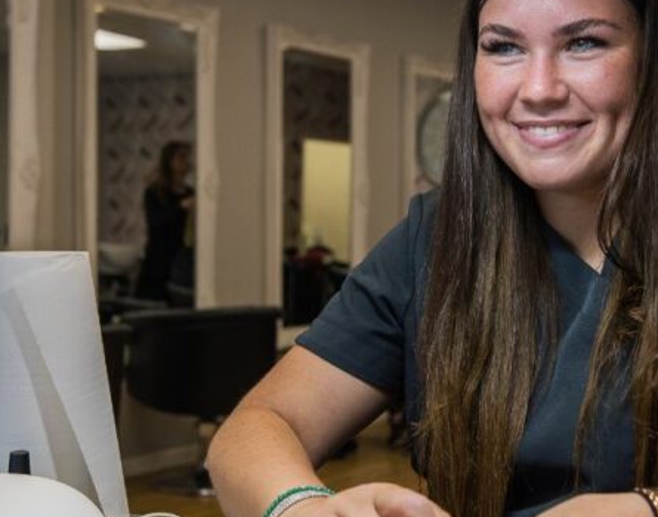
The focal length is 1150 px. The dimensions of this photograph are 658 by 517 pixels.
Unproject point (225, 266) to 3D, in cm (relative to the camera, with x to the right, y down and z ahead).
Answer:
(-57, 5, 630)

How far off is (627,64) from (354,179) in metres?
5.79

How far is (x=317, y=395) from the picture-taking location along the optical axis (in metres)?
1.52

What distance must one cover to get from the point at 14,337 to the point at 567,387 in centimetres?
65

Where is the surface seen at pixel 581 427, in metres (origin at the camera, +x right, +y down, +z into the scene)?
(0.30, 0.20, 1.34)

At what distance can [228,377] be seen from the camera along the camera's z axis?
5.34 metres

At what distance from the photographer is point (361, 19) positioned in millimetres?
7363

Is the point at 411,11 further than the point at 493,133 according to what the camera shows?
Yes

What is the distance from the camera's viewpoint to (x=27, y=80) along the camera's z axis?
4.84 metres

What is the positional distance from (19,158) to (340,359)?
3577mm

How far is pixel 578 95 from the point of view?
4.60 feet

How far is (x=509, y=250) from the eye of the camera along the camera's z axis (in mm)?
1479

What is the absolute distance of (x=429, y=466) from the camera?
146 cm

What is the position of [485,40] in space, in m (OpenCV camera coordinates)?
(0.20, -0.28, 1.49)

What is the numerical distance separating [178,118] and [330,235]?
1.49 meters

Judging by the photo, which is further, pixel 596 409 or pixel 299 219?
pixel 299 219

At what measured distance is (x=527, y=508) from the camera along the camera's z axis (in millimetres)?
1370

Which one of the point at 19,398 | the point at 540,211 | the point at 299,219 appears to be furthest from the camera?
the point at 299,219

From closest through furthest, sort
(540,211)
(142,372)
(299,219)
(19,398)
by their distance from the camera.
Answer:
(19,398) < (540,211) < (142,372) < (299,219)

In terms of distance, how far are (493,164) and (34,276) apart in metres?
0.61

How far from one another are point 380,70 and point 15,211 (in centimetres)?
337

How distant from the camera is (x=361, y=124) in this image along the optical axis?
285 inches

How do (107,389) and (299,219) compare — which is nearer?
(107,389)
